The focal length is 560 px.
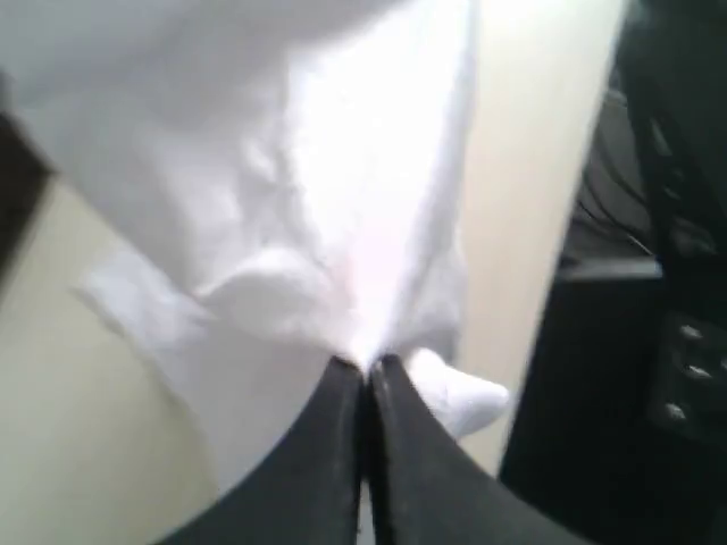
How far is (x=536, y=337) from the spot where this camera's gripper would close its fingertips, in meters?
0.31

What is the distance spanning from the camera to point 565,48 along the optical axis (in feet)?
1.51

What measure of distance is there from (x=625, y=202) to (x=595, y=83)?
0.339 ft

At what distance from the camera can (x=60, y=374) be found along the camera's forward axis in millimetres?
420

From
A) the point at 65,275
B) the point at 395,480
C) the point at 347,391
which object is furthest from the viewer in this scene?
the point at 65,275

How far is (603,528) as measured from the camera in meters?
0.40

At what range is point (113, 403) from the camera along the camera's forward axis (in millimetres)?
412

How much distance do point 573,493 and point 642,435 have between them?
0.205 feet

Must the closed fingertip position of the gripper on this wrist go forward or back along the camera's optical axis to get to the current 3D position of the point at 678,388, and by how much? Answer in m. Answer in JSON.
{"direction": "forward", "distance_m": 0.226}

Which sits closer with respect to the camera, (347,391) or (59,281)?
(347,391)

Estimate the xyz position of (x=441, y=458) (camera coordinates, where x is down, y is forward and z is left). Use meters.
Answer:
(0.029, 0.078, -0.011)

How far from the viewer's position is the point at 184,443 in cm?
39.8

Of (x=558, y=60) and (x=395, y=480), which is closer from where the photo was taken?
(x=395, y=480)

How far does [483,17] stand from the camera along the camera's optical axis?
1.556ft

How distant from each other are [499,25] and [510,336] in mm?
259

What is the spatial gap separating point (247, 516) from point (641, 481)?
41.0 cm

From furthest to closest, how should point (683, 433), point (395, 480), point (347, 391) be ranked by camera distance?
1. point (683, 433)
2. point (347, 391)
3. point (395, 480)

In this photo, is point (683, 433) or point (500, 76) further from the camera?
point (500, 76)

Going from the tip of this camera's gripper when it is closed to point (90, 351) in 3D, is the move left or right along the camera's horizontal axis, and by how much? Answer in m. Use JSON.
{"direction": "left", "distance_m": 0.203}

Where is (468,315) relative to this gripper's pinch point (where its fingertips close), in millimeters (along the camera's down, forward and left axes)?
(18, 288, -77)

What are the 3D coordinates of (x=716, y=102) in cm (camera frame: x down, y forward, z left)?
(-11.1, 43.4, -27.3)

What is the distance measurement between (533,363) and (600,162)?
0.622 ft

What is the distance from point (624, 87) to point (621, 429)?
26.8cm

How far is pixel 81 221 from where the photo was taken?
0.44 m

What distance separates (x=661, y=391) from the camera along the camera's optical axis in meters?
0.35

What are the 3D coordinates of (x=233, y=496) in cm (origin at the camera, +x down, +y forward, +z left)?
(3.0, 6.8, 1.5)

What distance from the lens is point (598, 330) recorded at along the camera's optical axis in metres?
0.40
